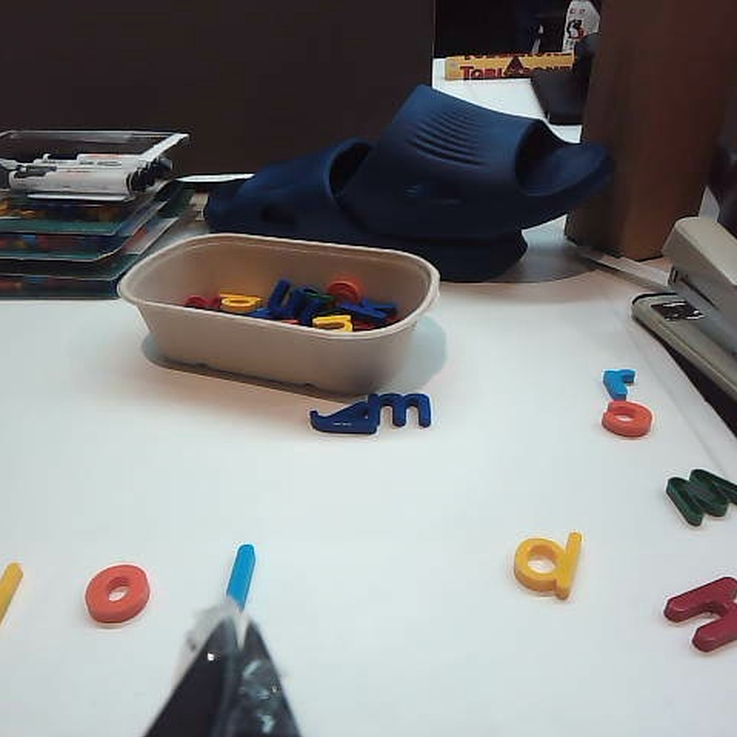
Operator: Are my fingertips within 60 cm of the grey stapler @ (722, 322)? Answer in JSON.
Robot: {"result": true}
